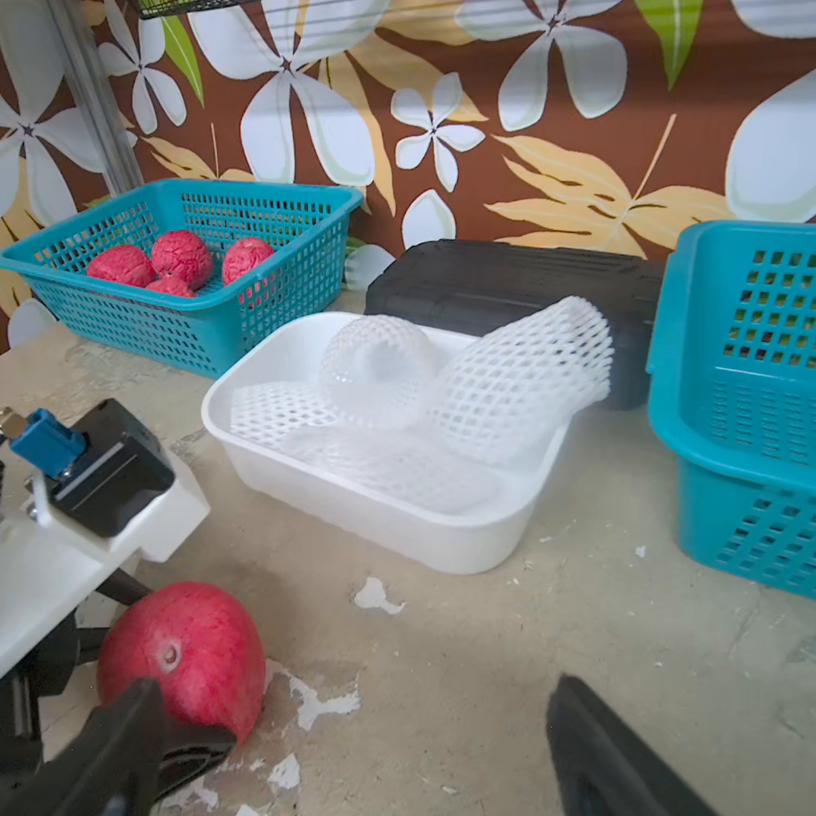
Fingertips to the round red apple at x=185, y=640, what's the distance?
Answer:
roughly 16 centimetres
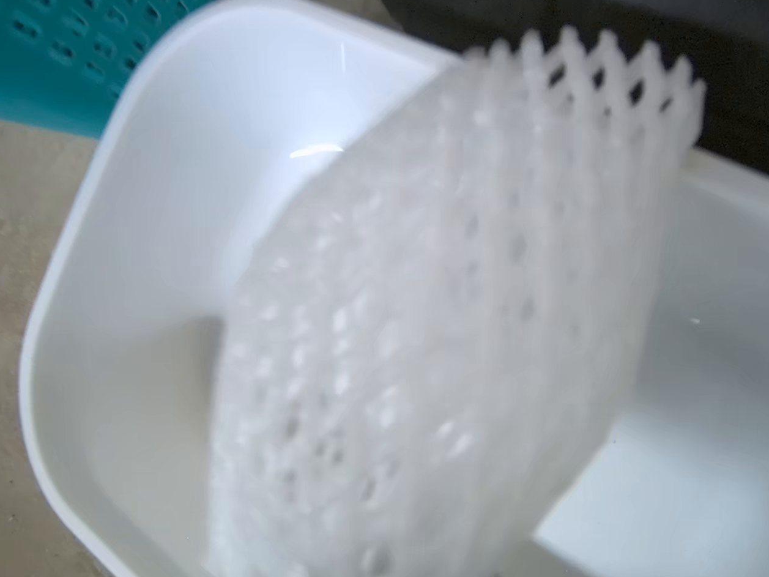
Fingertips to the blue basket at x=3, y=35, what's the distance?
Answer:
roughly 18 centimetres
